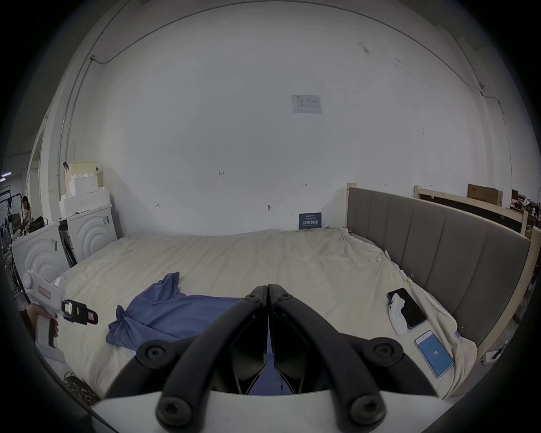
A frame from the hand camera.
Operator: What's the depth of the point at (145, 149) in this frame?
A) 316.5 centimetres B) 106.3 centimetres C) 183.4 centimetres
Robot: B
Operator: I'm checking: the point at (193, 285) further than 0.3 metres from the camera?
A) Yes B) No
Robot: A
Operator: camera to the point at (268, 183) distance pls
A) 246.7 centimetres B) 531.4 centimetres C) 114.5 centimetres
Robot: C
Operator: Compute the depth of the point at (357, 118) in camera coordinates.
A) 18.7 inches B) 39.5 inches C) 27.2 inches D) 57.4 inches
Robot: B
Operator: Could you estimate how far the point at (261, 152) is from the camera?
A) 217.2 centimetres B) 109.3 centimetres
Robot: B
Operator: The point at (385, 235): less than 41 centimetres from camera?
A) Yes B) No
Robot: B
